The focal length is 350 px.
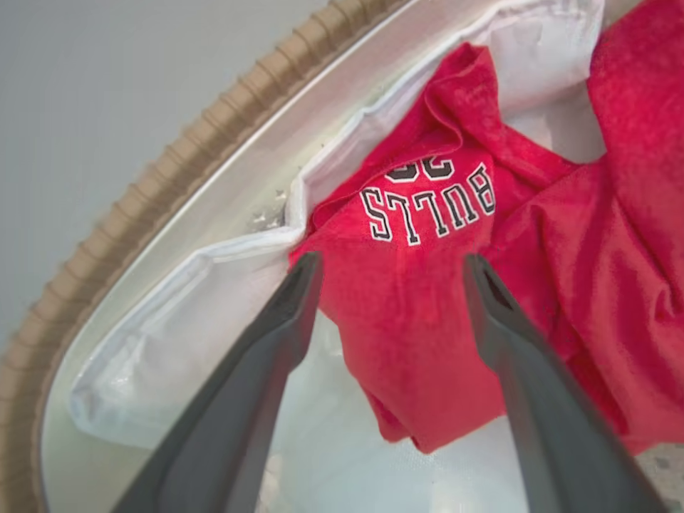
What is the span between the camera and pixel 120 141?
0.263 m

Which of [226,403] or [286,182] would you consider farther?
[286,182]

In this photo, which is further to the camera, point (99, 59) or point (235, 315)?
point (99, 59)

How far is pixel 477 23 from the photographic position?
0.130 m

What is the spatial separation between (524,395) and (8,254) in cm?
34.0

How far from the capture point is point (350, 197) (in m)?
0.154

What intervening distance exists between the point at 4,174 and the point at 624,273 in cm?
39.0

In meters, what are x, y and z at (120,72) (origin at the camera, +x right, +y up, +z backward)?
(-0.161, 0.135, -0.263)

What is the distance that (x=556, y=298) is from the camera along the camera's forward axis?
140mm

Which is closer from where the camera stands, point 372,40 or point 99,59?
point 372,40

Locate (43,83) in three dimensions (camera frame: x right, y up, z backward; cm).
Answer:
(-22.0, 12.7, -26.6)

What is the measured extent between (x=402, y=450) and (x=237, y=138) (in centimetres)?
16.1

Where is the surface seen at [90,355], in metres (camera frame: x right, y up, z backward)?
(-0.074, -0.029, -0.110)

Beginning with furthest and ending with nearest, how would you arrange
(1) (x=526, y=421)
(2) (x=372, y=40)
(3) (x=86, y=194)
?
(3) (x=86, y=194), (2) (x=372, y=40), (1) (x=526, y=421)

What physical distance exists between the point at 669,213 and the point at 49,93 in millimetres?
385

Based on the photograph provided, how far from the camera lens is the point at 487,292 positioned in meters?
0.085

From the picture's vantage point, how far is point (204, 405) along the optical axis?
0.065 meters

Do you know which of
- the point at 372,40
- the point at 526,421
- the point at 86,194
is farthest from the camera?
the point at 86,194

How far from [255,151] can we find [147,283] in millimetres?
55

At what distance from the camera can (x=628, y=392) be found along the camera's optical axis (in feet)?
0.409

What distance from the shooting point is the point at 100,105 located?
0.865 feet

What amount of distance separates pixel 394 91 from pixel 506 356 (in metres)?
0.101

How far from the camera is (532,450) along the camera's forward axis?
0.196 feet
